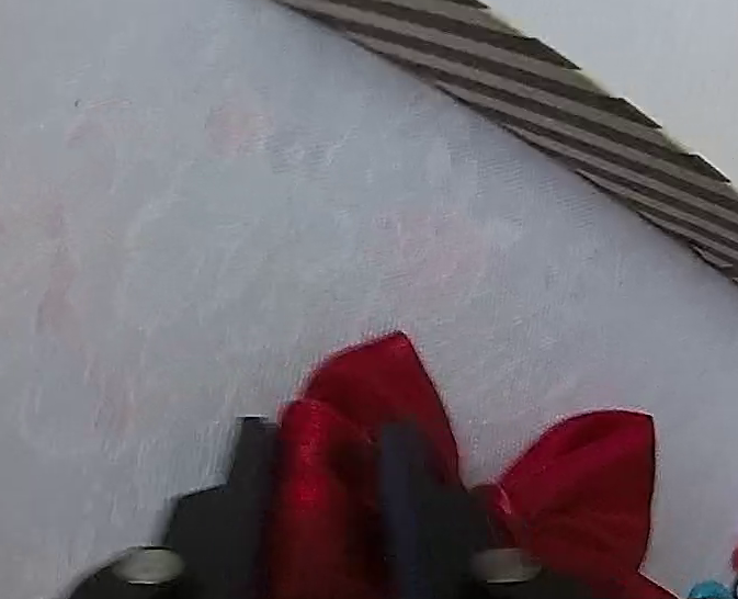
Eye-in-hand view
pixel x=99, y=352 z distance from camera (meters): 0.123
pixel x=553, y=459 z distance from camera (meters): 0.134
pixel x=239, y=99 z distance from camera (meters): 0.133
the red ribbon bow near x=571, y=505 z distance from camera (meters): 0.131
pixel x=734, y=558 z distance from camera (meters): 0.161
